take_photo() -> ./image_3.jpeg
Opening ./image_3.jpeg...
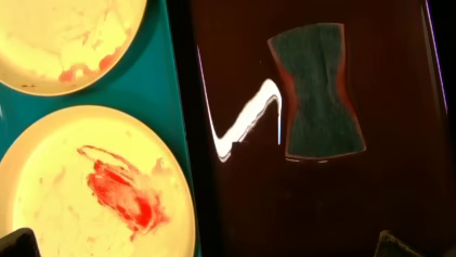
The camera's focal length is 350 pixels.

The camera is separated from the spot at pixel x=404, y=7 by 25 centimetres.
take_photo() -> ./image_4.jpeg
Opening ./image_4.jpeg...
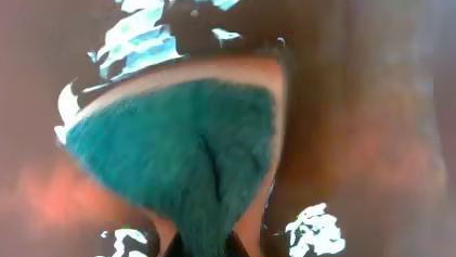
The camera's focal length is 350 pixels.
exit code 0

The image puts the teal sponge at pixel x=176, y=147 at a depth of 9 centimetres.
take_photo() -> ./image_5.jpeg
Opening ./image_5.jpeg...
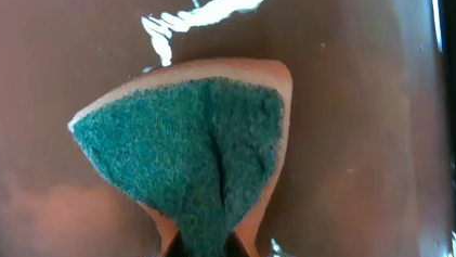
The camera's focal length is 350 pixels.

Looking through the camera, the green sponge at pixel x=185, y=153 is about 8 centimetres away.
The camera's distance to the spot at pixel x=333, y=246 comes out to 13 centimetres.
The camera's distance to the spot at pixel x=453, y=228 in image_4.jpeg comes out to 11 centimetres.
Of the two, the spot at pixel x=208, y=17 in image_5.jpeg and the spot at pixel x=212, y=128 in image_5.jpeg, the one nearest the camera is the spot at pixel x=212, y=128 in image_5.jpeg.
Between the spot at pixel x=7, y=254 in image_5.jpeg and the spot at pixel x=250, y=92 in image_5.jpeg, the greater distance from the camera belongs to the spot at pixel x=7, y=254 in image_5.jpeg.
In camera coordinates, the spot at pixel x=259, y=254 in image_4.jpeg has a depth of 11 centimetres.
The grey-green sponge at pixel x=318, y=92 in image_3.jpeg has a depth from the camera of 26 centimetres.
